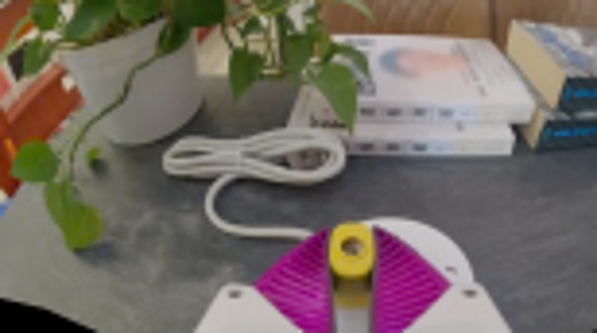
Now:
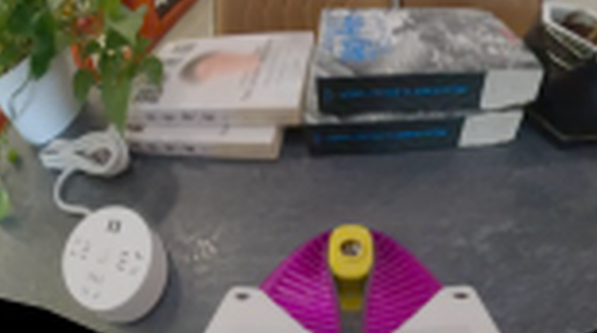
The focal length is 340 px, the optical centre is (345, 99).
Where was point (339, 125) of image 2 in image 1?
[567, 122]
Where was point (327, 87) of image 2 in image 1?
[569, 86]
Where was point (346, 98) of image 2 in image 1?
[577, 97]
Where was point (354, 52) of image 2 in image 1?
[575, 58]
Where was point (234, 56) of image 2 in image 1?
[433, 54]
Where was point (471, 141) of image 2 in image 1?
out of view
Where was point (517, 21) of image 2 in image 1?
hidden
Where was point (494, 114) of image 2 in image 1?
out of view
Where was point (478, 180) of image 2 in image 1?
out of view
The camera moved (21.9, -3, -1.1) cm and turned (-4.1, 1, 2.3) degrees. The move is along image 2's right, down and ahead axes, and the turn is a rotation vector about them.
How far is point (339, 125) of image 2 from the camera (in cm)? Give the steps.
In image 1: (567, 122)
Lens distortion: too large to triangulate
Depth by eye ≈ 29.8 cm
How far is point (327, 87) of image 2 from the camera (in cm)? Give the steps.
In image 1: (569, 86)
Lens distortion: too large to triangulate
Depth by eye ≈ 27.8 cm
